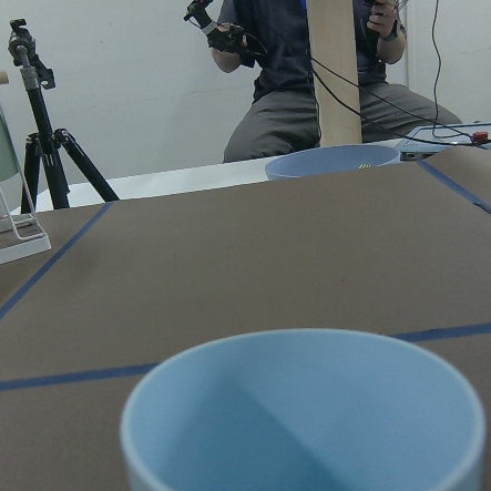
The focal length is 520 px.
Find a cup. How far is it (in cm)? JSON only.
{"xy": [296, 419], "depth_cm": 17.6}
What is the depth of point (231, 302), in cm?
36.2
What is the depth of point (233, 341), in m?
0.173
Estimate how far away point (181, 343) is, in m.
0.318
